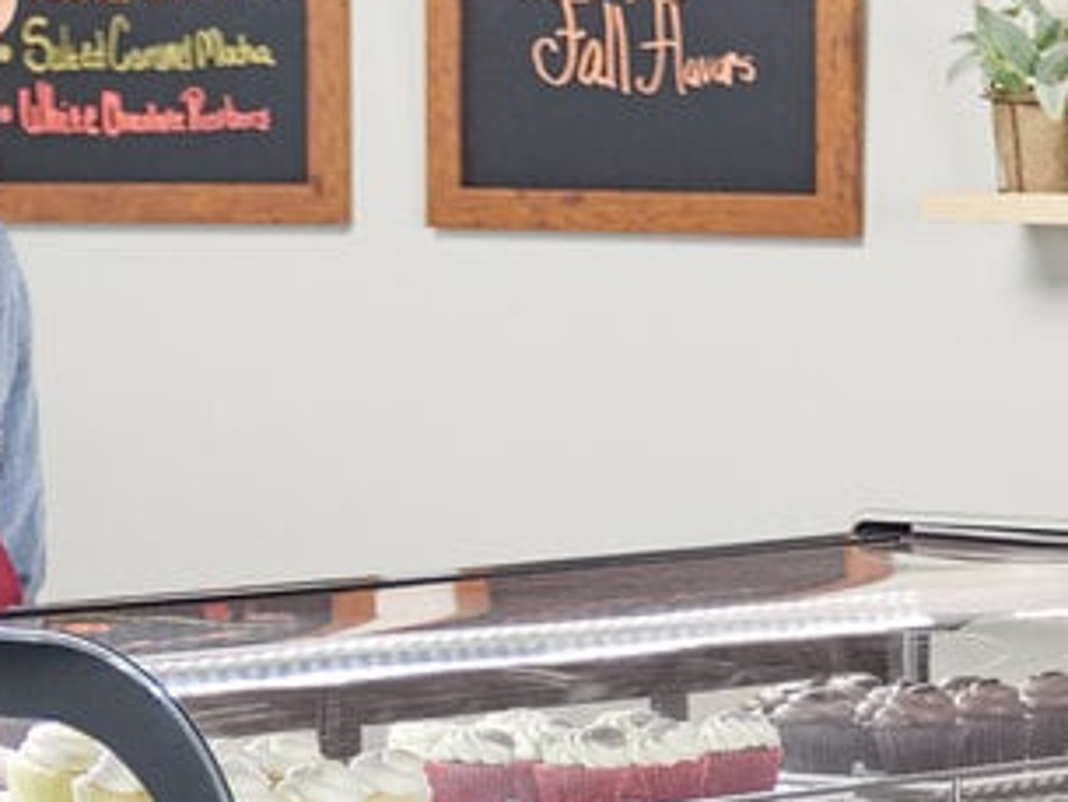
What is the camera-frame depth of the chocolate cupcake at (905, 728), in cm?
379.6
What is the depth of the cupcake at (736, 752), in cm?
370.3
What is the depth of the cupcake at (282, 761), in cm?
325.0
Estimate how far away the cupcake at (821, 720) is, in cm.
376.2
